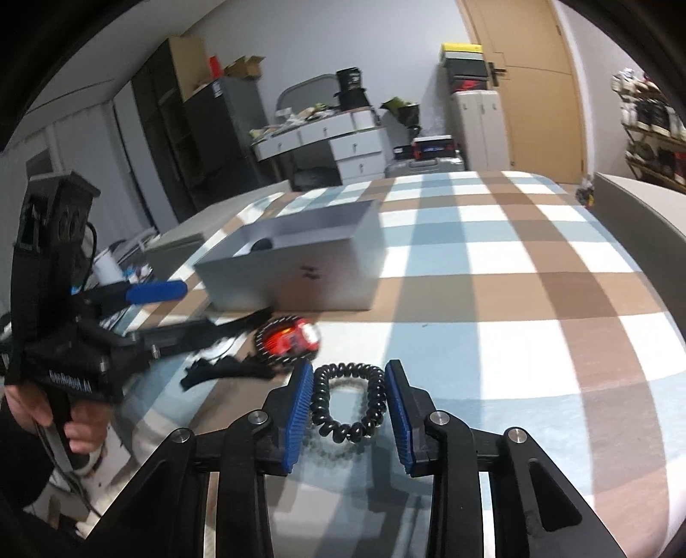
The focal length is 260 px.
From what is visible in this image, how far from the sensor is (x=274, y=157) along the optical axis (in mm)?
1879

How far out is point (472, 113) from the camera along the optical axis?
1.170 m

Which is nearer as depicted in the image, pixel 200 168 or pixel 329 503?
pixel 329 503

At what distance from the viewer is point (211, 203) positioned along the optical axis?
7.320 feet

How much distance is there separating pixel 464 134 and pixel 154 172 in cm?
298.5

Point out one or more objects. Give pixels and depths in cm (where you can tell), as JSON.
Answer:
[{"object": "black spiral hair tie", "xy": [347, 429]}, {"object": "grey box", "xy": [300, 279], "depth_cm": 21.6}]

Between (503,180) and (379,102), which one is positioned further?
(379,102)

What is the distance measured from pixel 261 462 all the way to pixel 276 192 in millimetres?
745

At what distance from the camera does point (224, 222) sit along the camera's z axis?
537 mm

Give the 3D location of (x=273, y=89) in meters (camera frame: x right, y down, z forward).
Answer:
(-0.688, -1.871, 1.752)

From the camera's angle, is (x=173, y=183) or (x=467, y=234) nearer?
(x=467, y=234)

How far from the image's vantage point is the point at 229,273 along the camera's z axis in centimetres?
23.4

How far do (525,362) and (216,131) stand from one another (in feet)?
7.798

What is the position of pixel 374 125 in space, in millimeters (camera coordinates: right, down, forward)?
(170, -1178, 1529)

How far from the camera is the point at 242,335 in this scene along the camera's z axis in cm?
23.1

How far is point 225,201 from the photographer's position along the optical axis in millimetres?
803

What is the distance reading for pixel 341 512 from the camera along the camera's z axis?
96 mm

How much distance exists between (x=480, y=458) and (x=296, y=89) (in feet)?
8.066
